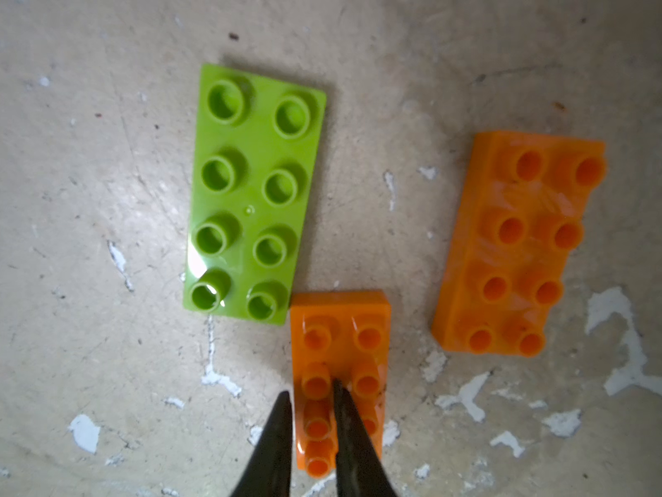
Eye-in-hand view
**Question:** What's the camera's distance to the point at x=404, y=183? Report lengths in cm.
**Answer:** 8.8

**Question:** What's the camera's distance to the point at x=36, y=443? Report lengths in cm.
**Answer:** 10.2

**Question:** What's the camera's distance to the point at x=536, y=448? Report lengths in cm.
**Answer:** 12.4

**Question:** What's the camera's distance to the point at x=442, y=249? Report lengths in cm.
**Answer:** 9.5

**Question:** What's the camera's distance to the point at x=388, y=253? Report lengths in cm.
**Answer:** 9.4

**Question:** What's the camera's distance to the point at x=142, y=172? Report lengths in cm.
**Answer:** 7.9

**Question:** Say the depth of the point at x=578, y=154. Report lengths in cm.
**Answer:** 7.7

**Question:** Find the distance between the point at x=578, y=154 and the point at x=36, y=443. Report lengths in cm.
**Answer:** 20.6

